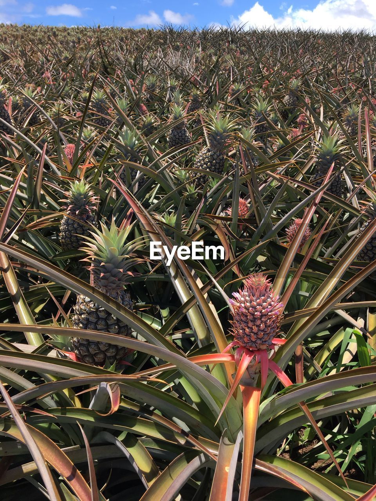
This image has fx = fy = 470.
The red-tinged leaf located at (307, 413) and the flowering pineapple located at (112, 285) sit about 39 cm from each other.
